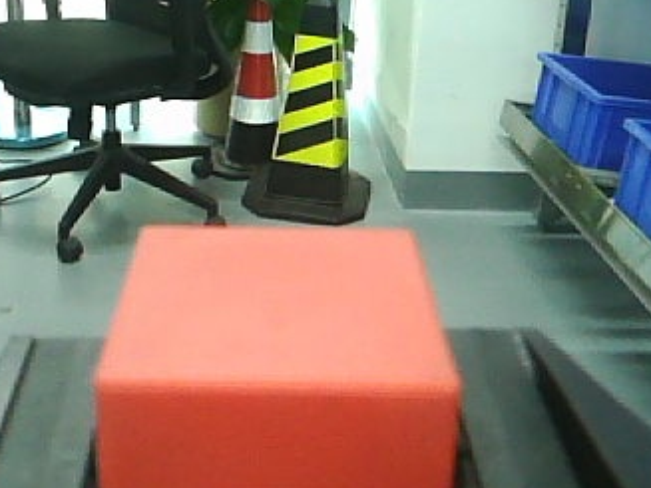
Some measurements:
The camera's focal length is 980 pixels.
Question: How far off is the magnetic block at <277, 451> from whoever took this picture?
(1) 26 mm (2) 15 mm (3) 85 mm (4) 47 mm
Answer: (3) 85 mm

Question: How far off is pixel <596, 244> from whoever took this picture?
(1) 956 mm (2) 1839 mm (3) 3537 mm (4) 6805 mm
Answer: (2) 1839 mm

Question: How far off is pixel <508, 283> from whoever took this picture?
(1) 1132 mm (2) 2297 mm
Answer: (2) 2297 mm

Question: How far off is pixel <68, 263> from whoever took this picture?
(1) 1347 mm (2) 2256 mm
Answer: (2) 2256 mm

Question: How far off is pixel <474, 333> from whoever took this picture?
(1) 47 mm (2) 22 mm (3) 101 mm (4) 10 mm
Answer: (3) 101 mm

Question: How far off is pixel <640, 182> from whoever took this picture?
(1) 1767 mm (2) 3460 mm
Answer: (1) 1767 mm

